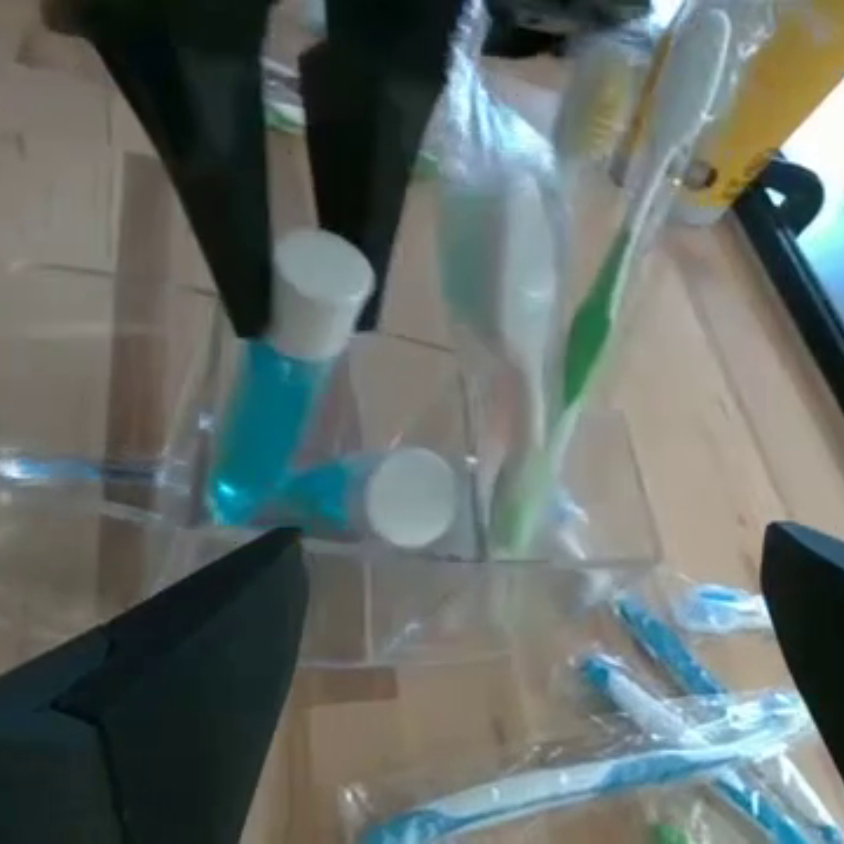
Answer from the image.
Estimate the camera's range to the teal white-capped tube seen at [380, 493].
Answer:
16.0 cm
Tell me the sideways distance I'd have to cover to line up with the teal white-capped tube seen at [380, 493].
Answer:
3.1 cm to the left
